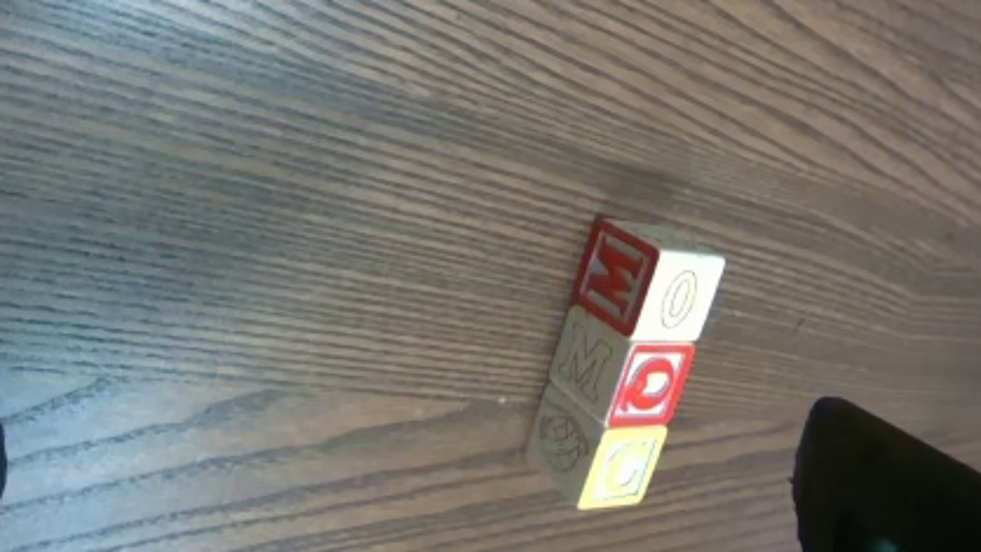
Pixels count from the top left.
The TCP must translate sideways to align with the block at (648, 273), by 8.0 centimeters right.
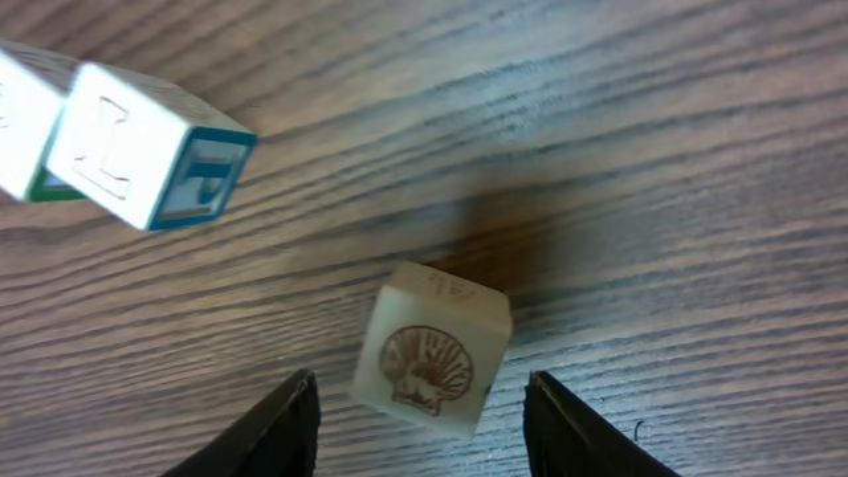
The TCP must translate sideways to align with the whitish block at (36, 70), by 9.5 centimeters left.
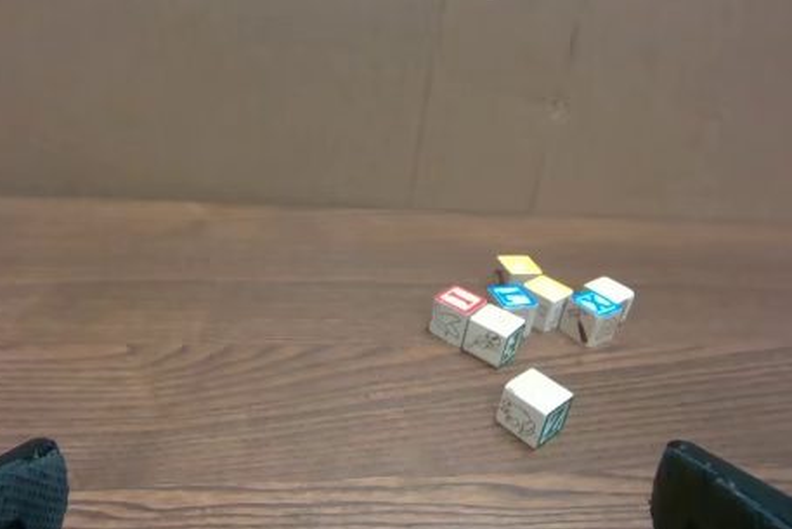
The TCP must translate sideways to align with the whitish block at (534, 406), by 10.8 centimeters right.
